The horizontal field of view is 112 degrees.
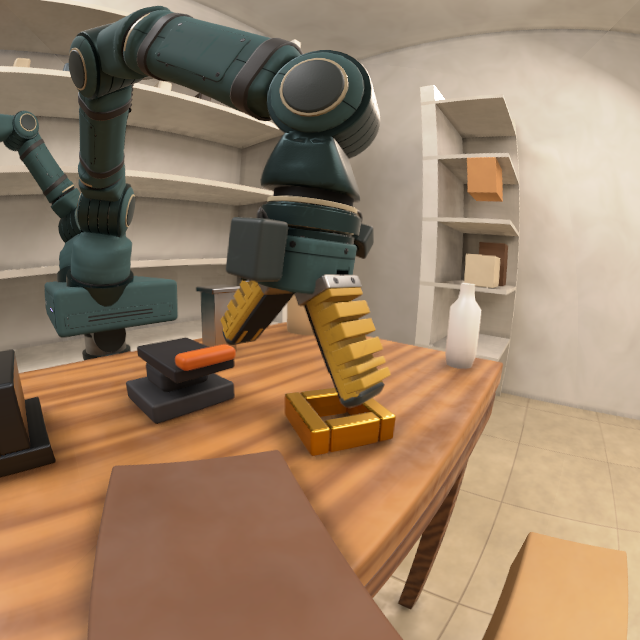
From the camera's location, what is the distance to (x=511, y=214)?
2076 mm

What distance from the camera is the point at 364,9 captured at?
1857 millimetres

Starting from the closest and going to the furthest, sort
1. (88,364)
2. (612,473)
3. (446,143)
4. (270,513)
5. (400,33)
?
(270,513)
(88,364)
(612,473)
(446,143)
(400,33)

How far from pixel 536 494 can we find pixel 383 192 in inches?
103.92

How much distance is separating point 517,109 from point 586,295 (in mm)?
1560

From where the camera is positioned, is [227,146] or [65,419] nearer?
[65,419]

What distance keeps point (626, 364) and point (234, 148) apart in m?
3.300

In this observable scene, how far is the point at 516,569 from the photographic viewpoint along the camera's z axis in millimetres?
402

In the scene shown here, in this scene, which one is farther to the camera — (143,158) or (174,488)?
(143,158)

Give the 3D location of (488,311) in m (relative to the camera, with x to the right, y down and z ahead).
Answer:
(1.297, -0.065, 2.302)

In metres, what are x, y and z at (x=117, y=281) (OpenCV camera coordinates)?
(-0.431, -0.082, 0.605)

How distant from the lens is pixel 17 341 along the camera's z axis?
116.4cm

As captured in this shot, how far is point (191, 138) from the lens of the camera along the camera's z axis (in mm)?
1773

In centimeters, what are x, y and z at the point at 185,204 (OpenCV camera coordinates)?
(-84.2, -72.3, 185.2)

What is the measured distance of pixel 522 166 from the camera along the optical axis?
6.629ft

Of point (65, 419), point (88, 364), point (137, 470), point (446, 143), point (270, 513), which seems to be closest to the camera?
point (270, 513)

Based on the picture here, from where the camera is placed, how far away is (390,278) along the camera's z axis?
2918 mm

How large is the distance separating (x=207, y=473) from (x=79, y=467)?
0.139 m

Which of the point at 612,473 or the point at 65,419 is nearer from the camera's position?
the point at 65,419

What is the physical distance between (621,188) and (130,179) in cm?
308.7

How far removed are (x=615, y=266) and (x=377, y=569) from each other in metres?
2.638

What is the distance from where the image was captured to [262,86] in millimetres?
182

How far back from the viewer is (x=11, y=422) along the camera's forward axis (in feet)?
0.622
